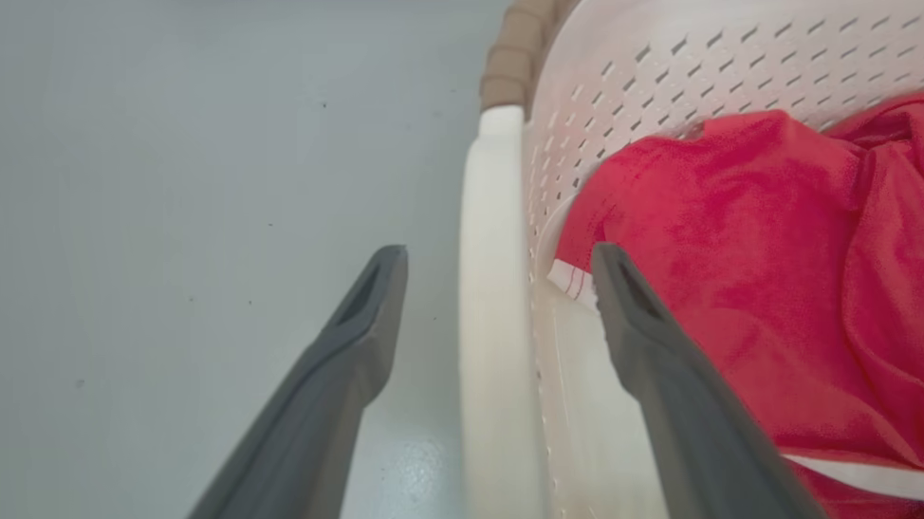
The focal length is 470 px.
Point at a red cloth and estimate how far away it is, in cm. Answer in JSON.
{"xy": [874, 258], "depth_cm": 17.3}
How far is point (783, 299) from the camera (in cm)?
18.3
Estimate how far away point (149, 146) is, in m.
0.247
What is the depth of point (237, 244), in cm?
23.4
